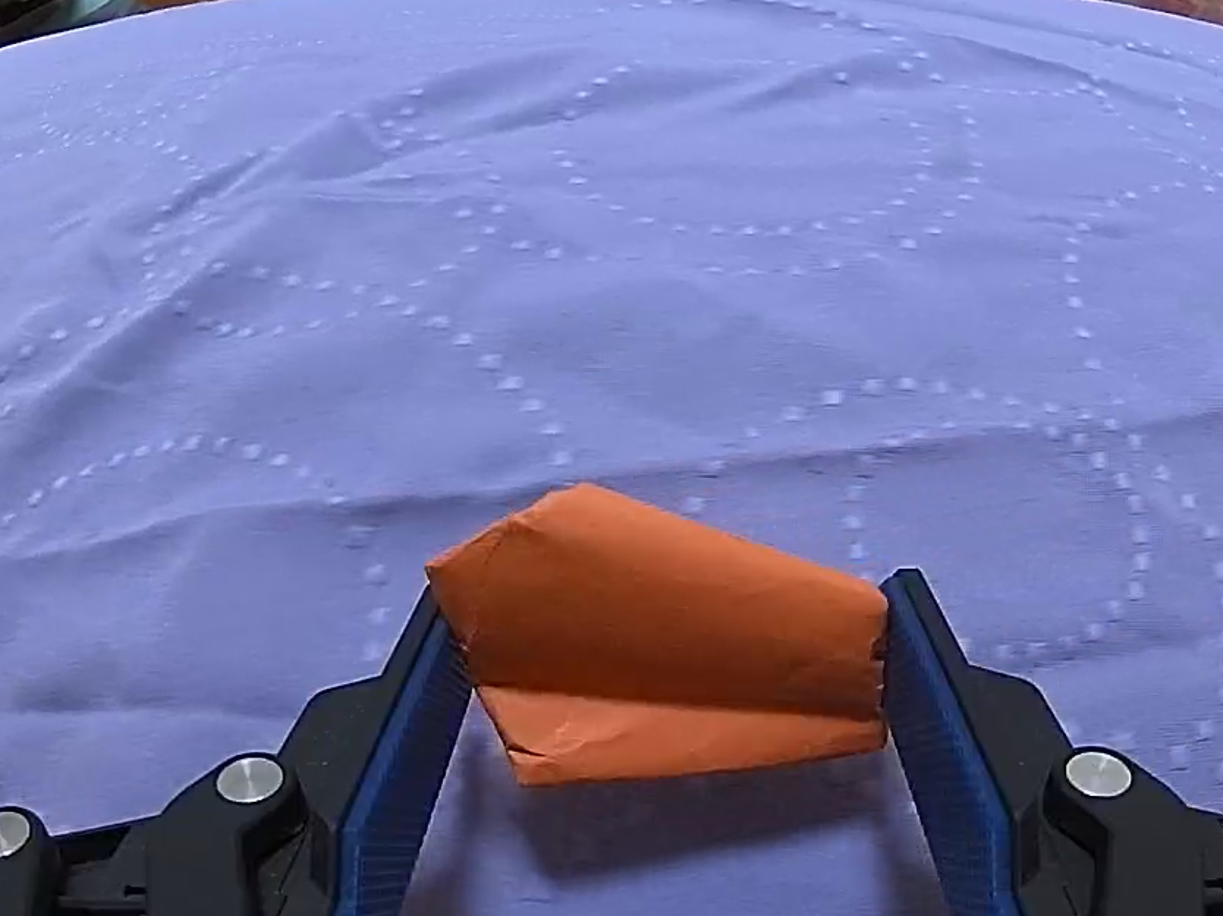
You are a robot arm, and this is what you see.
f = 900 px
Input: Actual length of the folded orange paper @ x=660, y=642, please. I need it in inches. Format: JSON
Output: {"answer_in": 2.1}
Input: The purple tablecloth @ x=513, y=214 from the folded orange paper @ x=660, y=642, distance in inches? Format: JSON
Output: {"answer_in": 5.3}
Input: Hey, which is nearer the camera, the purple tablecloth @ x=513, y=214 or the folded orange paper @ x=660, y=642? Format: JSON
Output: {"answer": "folded orange paper"}
